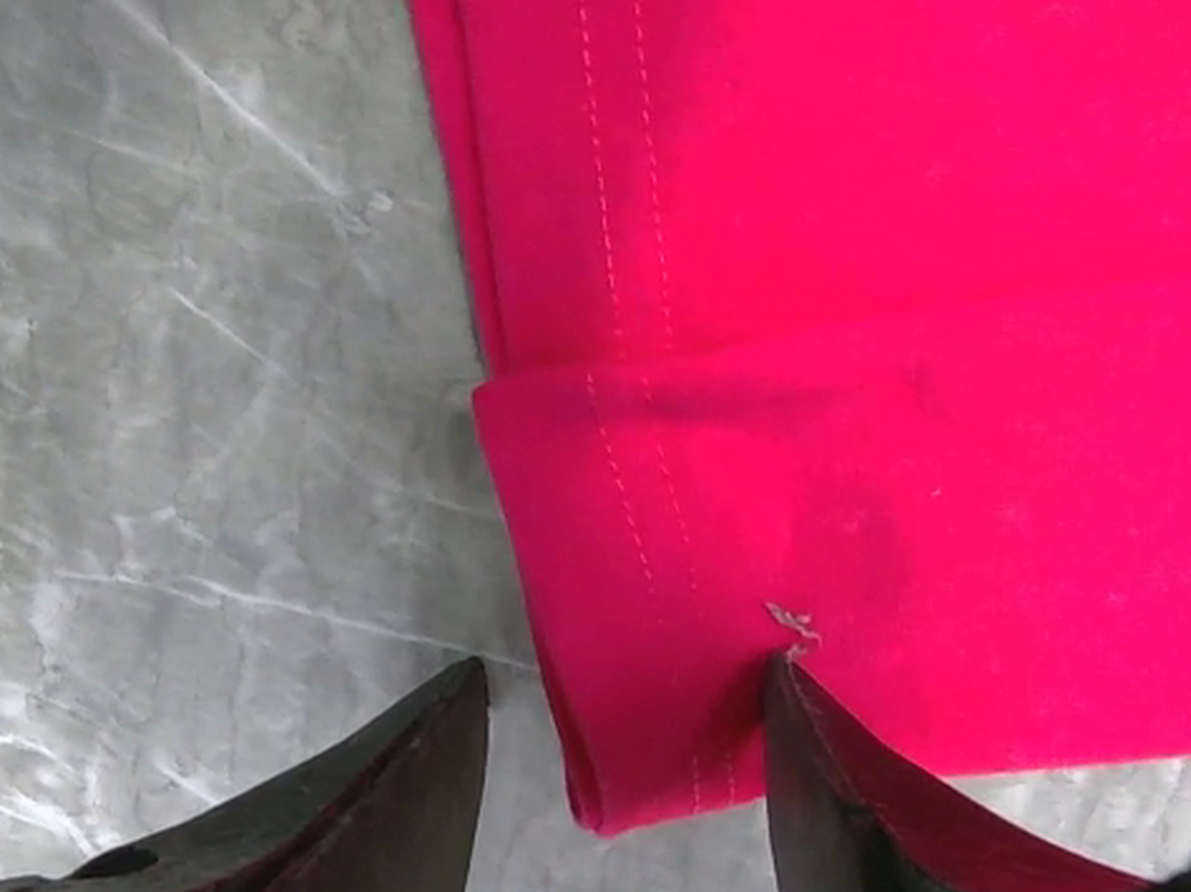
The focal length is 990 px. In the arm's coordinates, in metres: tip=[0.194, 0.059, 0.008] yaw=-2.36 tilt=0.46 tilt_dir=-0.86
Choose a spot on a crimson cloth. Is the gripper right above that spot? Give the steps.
Crimson cloth: at (963, 322)
Going straight down, the gripper lands at: (619, 680)
Offset right in the picture ≈ 0.046 m
Offset up in the picture ≈ 0.053 m
Picture right, in the arm's axes = (cos(yaw), sin(yaw)) = (cos(-2.36), sin(-2.36)) = (-0.710, -0.704)
Picture up, in the arm's axes = (-sin(yaw), cos(yaw)) = (0.704, -0.710)
Move = offset right × picture right + offset up × picture up = 0.046 × (-0.710, -0.704) + 0.053 × (0.704, -0.710) = (0.005, -0.070) m
New position = tip + move = (0.194, 0.059) + (0.005, -0.070) = (0.199, -0.011) m
Length of the move = √(0.005² + (-0.070)²) = 0.070 m
Lined up (within 0.02 m)? 0.070 ≥ 0.02, so no
